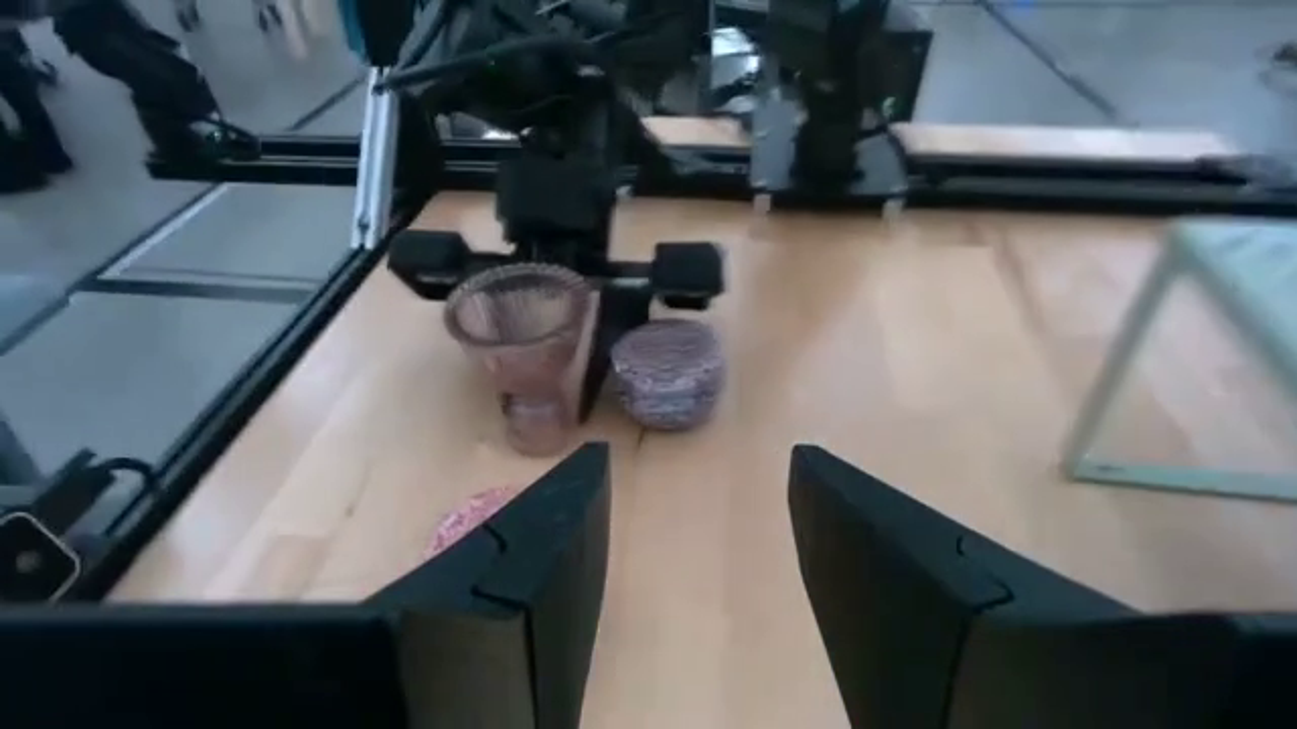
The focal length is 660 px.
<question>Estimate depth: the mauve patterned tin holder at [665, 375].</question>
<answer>Approx. 34.7 cm.</answer>
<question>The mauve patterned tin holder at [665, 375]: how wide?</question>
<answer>Approx. 6.0 cm.</answer>
